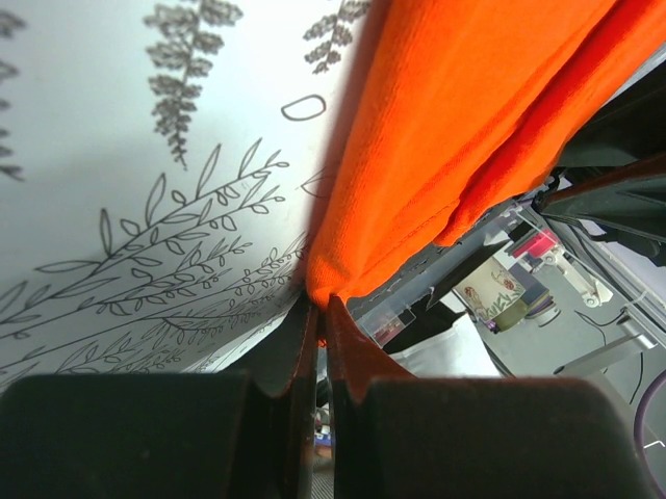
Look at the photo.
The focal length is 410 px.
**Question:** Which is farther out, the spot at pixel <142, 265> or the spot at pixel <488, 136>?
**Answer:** the spot at pixel <488, 136>

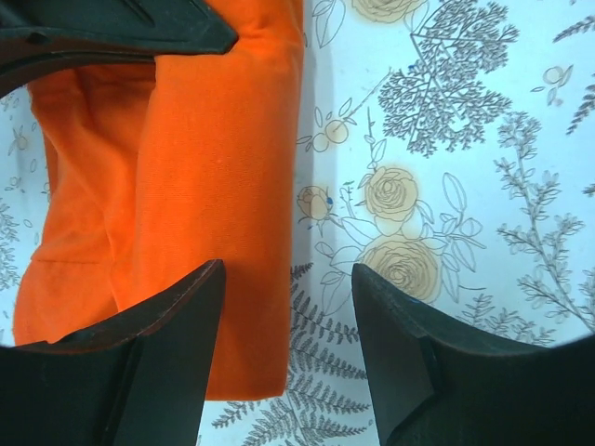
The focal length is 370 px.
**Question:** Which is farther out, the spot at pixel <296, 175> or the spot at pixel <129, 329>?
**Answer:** the spot at pixel <296, 175>

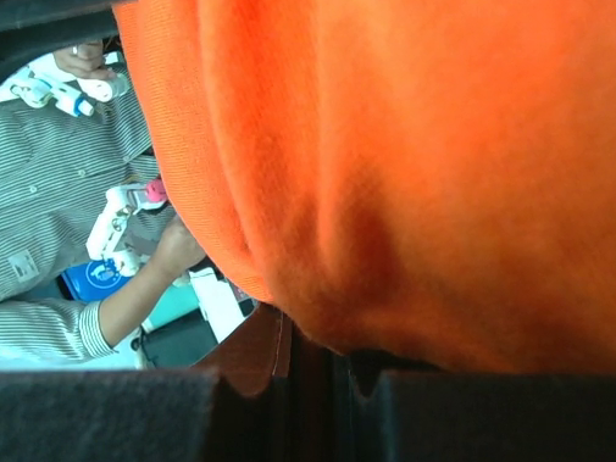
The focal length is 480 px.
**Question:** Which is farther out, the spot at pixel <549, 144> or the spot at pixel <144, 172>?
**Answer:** the spot at pixel <144, 172>

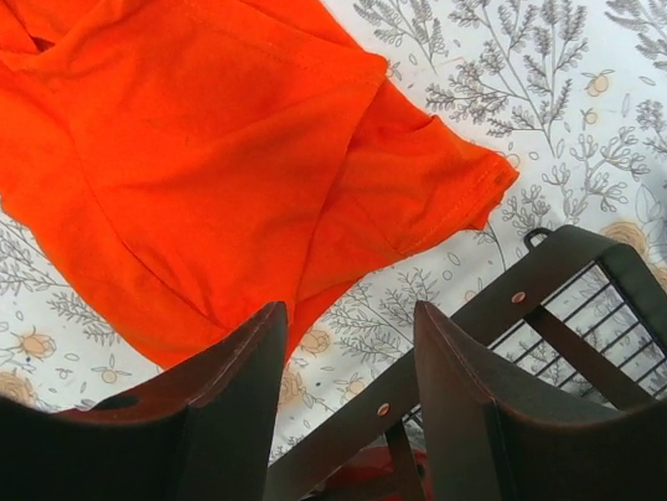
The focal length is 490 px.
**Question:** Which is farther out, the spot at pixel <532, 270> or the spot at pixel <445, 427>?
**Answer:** the spot at pixel <532, 270>

